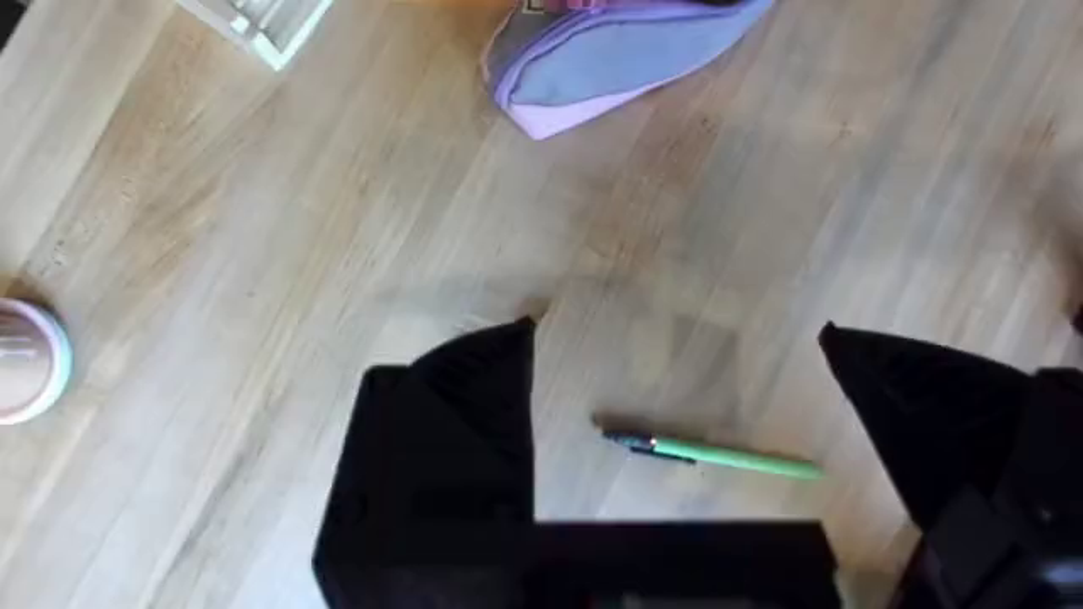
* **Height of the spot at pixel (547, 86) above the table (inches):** 2
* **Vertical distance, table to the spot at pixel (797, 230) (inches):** 0
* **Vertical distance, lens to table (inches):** 16
